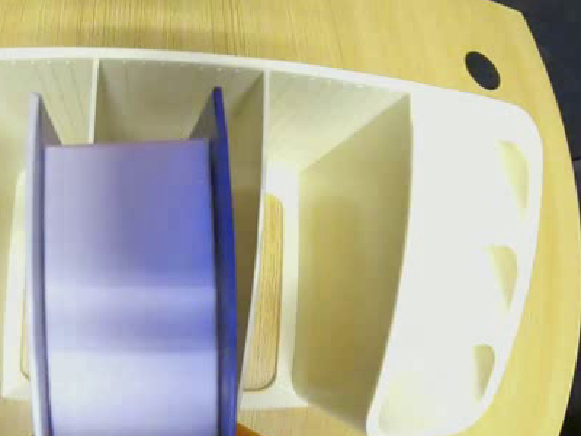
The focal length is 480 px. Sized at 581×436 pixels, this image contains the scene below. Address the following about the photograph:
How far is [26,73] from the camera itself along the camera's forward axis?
0.204 meters

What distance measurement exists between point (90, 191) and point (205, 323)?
37 mm

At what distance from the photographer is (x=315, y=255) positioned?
37.5 cm

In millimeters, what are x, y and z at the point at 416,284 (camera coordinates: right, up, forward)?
(73, -40, 257)

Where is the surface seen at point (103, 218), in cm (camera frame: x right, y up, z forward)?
(-3.5, 0.0, 8.3)

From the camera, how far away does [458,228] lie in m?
0.262

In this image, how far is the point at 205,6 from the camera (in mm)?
434

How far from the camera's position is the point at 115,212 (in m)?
0.084

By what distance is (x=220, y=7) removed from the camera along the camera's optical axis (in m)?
0.439

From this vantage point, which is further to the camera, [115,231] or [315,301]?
[315,301]

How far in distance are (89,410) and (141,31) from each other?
42.6 cm

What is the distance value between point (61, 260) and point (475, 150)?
249 mm

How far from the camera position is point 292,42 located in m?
0.455

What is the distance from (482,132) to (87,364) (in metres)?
0.260

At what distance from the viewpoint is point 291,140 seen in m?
0.323

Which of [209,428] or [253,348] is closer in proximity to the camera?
[209,428]

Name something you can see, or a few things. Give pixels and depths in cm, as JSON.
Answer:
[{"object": "blue-covered book", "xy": [134, 336], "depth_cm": 8.2}, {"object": "bookshelf", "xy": [442, 249], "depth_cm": 26.0}]

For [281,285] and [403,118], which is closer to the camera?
[403,118]
